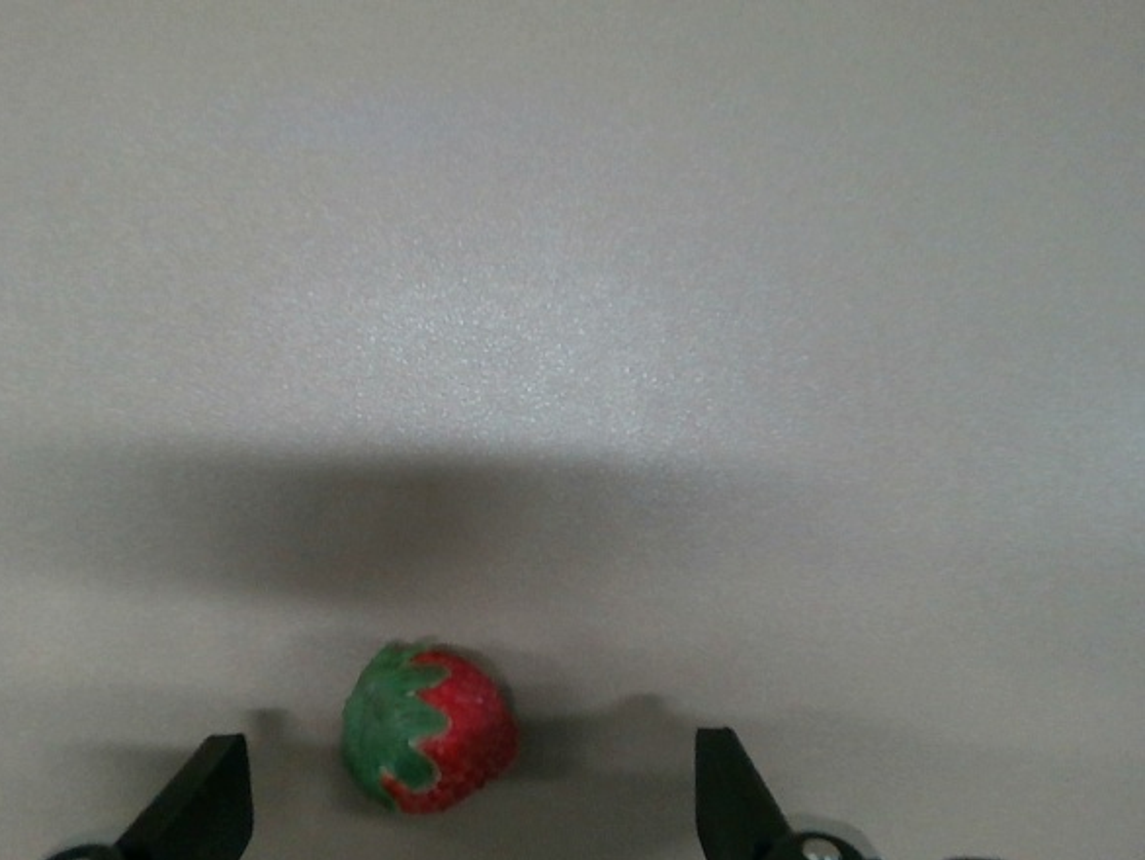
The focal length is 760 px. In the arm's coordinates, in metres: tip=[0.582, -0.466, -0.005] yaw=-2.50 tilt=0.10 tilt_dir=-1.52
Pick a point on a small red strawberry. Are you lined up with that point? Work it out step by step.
Small red strawberry: at (430, 731)
Spot straight below the gripper: (474, 747)
Offset right in the image ≈ -0.008 m
Offset up in the image ≈ 0.013 m
Image right, in the arm's axes = (cos(yaw), sin(yaw)) = (cos(-2.50), sin(-2.50)) = (-0.801, -0.598)
Image up, in the arm's axes = (-sin(yaw), cos(yaw)) = (0.598, -0.801)
Move = offset right * image right + offset up * image up = -0.008 * (-0.801, -0.598) + 0.013 * (0.598, -0.801) = (0.014, -0.006) m
Target = tip + move = (0.582, -0.466) + (0.014, -0.006) = (0.596, -0.472) m
Distance to move = sqrt(0.014^2 + (-0.006)^2) = 0.015 m
Lined up (within 0.02 m)? 0.015 < 0.02, so yes
